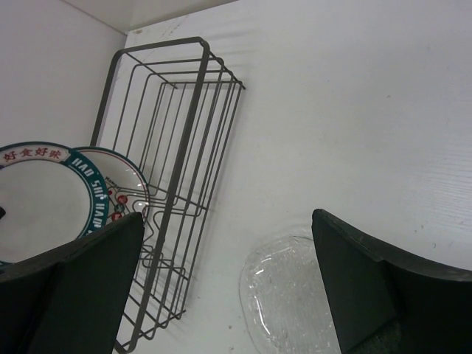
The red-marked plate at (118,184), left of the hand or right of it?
left

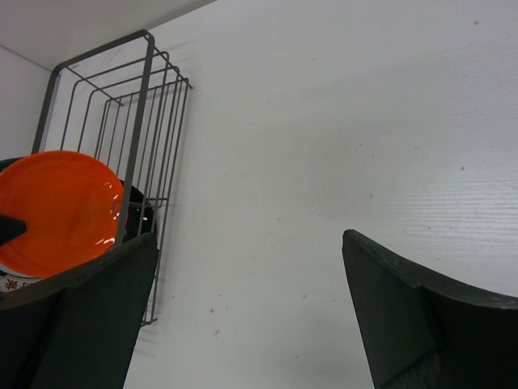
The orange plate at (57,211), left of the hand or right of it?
left

